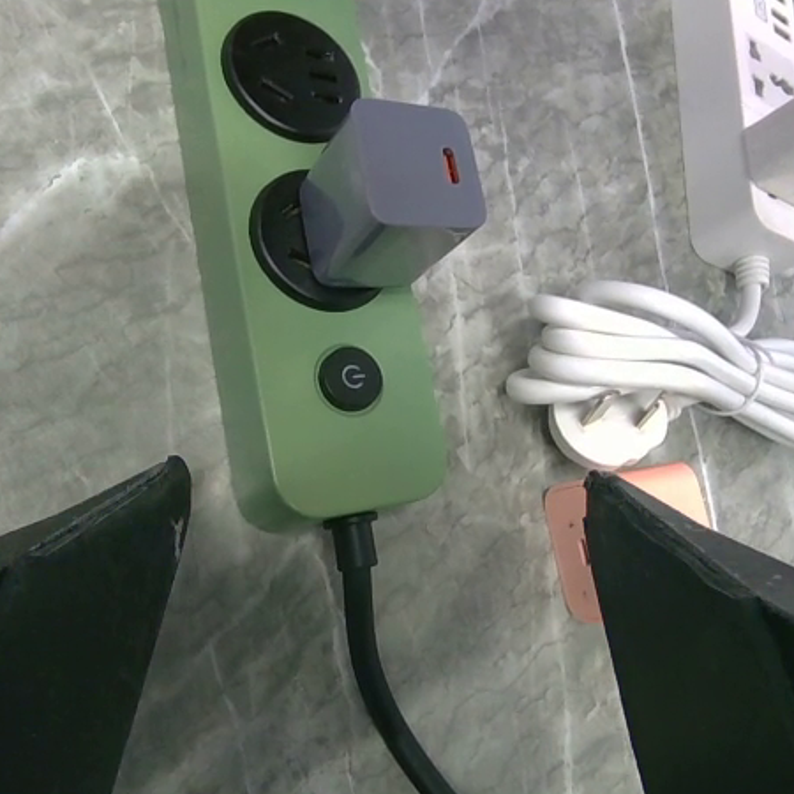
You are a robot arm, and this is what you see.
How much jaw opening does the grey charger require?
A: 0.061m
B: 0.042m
B: 0.042m
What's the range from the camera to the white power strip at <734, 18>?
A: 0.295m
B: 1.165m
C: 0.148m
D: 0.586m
A: 0.295m
